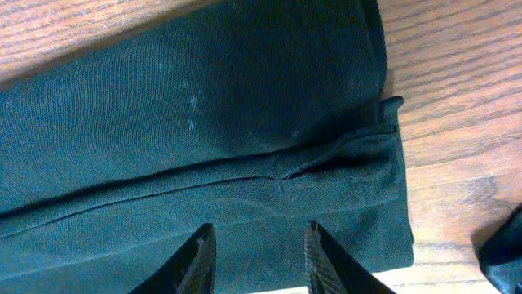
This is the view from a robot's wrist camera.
Q1. need to line the fingers up with the black fabric at [501, 250], which way, left or right?
Options: left | right
A1. right

Q2. how much further forward from the fingertips to the black fabric at [501, 250]
Options: 8.9 centimeters | 4.4 centimeters | 36.6 centimeters | 18.0 centimeters
A2. 4.4 centimeters

Q3. vertical distance from gripper axis to the black fabric at [501, 250] (gripper frame)?
Options: 4.8 centimeters down | 4.8 centimeters up
A3. 4.8 centimeters down

